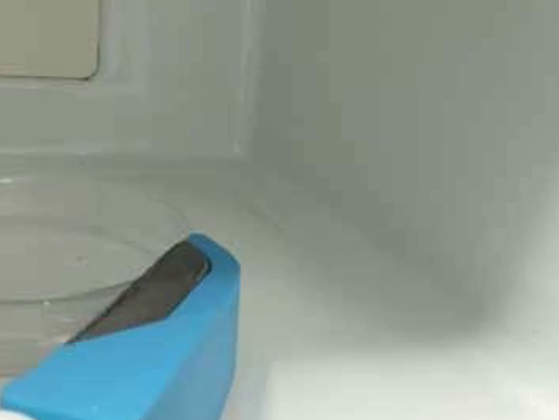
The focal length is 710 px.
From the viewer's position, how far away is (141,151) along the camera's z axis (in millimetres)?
325

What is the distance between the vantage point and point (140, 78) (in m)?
0.314

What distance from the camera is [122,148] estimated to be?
12.66 inches

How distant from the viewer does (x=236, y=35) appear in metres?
0.319

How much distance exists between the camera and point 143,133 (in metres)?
0.324

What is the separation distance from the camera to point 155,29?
1.010 feet

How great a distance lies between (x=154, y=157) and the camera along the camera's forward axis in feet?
1.073

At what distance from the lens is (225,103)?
0.330 m

